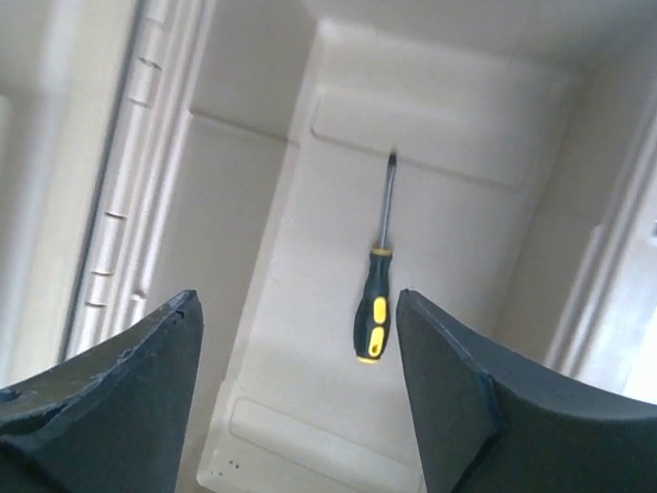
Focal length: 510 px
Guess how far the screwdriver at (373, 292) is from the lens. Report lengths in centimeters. Approximately 39.5 cm
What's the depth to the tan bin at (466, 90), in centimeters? Approximately 37.3 cm
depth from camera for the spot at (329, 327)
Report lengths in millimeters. Approximately 414 mm
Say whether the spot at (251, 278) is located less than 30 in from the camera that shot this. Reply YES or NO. YES
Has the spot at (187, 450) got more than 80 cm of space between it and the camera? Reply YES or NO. NO
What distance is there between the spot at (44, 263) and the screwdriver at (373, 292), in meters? Approximately 0.231 m
